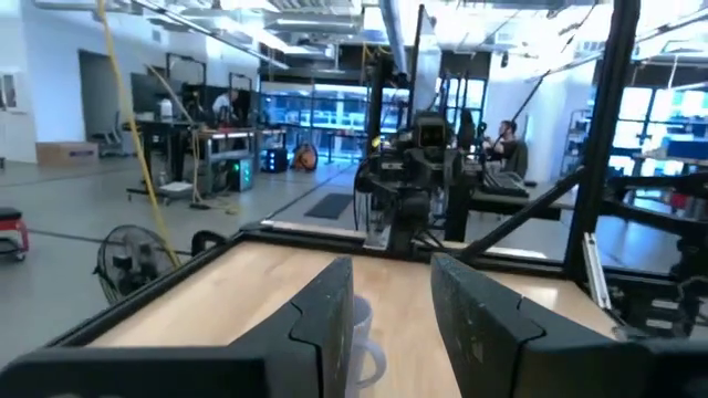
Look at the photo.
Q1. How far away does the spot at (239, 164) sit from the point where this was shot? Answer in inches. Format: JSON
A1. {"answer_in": 199.2}

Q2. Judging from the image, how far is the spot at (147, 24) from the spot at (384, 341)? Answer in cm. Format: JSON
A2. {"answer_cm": 612.4}

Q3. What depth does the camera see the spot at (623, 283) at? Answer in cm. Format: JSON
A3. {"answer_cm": 72.8}

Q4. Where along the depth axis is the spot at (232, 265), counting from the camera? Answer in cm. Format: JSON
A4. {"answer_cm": 69.6}

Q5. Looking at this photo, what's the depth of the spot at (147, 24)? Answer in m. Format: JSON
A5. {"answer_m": 5.059}

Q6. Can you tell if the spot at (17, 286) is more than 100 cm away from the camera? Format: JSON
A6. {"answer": true}

